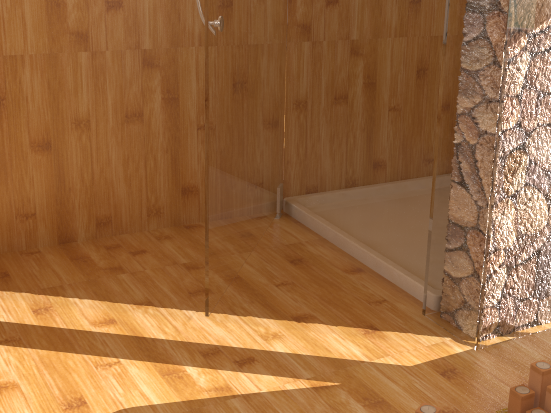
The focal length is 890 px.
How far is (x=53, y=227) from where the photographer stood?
3090mm

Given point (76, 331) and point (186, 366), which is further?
point (76, 331)

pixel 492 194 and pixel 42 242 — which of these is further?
pixel 42 242

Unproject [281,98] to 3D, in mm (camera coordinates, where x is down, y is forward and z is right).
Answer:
(-396, 3247, 23)

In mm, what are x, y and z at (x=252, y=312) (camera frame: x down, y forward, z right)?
(311, 2637, -66)

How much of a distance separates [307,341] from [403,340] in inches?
10.6

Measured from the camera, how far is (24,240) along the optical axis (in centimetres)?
306

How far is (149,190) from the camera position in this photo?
10.5 ft

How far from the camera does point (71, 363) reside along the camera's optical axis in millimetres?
2351

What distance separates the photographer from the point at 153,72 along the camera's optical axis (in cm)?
308

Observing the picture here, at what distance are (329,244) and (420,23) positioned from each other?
1029 mm

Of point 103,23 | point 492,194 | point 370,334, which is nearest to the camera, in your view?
point 492,194

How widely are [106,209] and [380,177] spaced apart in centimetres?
115

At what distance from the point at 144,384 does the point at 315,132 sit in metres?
1.48

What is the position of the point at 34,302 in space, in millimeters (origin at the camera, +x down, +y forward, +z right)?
(279, 2687, -702)

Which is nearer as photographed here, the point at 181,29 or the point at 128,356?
the point at 128,356

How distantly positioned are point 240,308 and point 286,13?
1142 mm

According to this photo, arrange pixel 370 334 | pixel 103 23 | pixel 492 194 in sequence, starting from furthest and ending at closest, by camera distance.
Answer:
pixel 103 23
pixel 370 334
pixel 492 194

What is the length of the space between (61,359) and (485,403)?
1089mm

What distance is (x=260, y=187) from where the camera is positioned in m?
3.05

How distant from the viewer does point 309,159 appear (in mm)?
3481

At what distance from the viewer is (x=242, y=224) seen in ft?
9.33

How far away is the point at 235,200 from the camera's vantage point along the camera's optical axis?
2726mm
